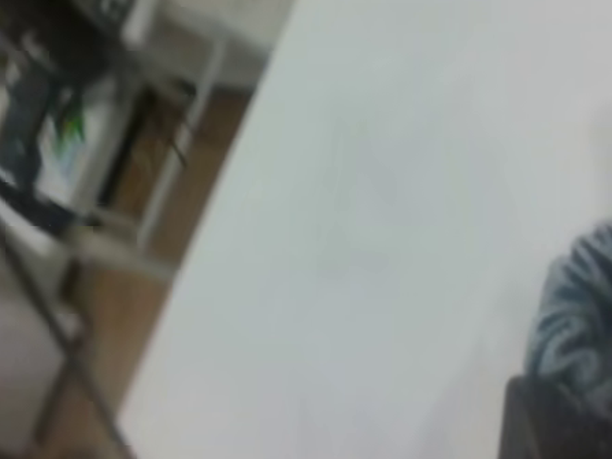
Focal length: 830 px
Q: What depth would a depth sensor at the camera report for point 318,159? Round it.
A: 70 cm
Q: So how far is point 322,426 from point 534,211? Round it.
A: 21 cm
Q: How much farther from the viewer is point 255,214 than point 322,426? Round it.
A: 17 cm
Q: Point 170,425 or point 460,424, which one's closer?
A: Point 460,424
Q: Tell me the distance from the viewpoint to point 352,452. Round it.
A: 55 cm
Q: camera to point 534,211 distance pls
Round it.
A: 49 cm
